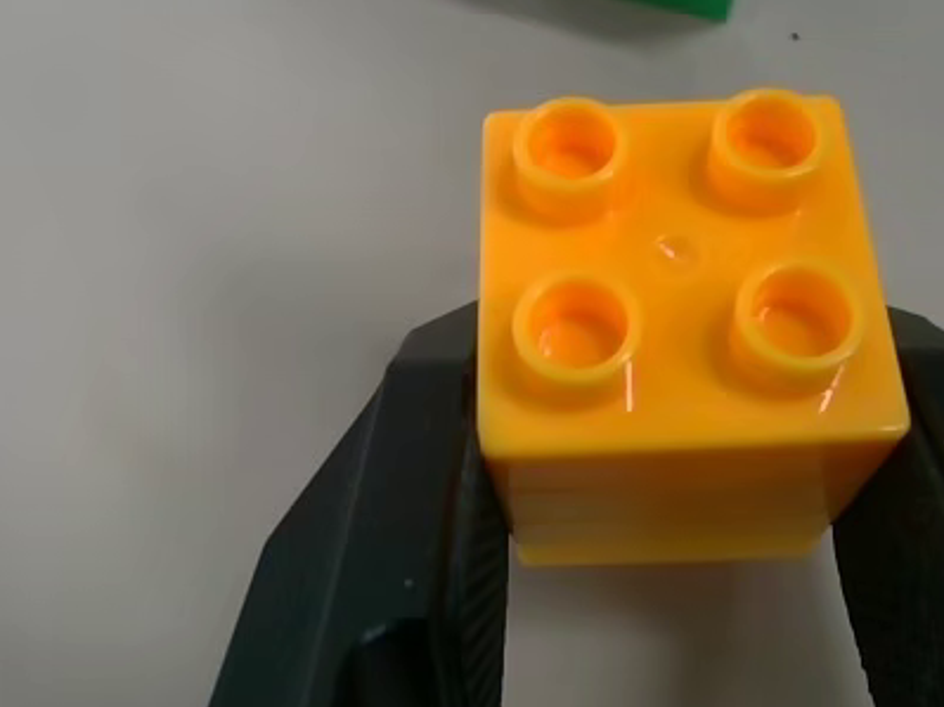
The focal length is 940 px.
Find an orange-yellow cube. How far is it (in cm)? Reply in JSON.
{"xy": [694, 398], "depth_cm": 7.1}
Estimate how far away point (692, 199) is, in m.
0.081
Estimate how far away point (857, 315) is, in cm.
7.0
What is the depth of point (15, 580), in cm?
10.3
